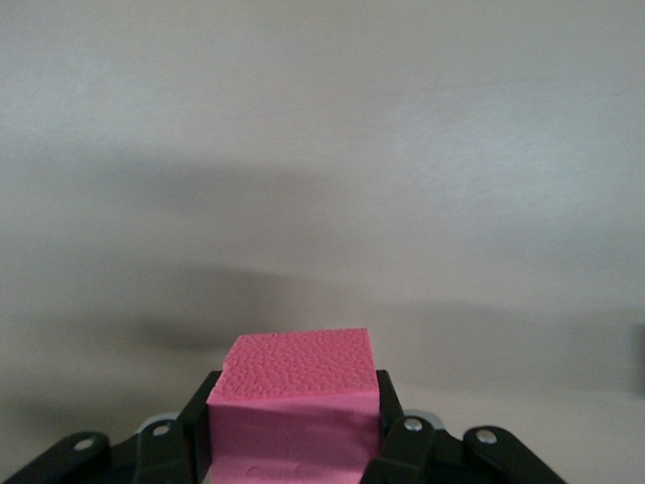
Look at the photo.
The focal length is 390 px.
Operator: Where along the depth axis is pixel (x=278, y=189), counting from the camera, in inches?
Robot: It's about 11.2 inches away.
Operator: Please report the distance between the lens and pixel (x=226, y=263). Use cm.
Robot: That's 29.7 centimetres.
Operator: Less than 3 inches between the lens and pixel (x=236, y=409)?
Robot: No.
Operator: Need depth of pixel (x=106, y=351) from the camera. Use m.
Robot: About 0.316 metres from the camera.
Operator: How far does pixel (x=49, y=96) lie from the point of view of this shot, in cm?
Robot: The depth is 28.2 centimetres.
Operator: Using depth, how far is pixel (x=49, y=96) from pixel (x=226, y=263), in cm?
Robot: Somewhere around 17.6 centimetres.
